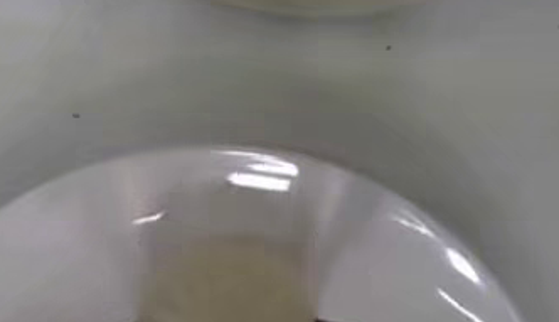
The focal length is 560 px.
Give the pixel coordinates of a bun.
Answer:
(228,302)

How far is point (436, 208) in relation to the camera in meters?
0.282

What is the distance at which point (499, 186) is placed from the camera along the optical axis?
292 millimetres

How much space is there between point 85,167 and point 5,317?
0.072m

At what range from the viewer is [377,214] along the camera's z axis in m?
0.255

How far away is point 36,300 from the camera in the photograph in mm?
223

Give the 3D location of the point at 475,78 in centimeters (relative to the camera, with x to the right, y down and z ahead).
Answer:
(9.8, -4.1, 30.0)

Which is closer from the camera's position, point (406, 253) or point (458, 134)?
point (406, 253)

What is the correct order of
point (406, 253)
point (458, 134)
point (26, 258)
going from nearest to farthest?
point (26, 258)
point (406, 253)
point (458, 134)

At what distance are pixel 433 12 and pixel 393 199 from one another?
107mm

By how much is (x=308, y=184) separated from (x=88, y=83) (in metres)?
0.113

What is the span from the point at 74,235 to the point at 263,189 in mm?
85

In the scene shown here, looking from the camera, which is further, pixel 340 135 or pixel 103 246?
pixel 340 135

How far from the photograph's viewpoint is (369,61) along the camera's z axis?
289mm

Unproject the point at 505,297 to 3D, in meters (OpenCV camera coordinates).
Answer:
(0.100, 0.062, 0.256)

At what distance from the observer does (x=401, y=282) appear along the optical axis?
25.6 centimetres

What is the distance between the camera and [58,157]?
24.6 centimetres

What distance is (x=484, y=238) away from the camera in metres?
0.285
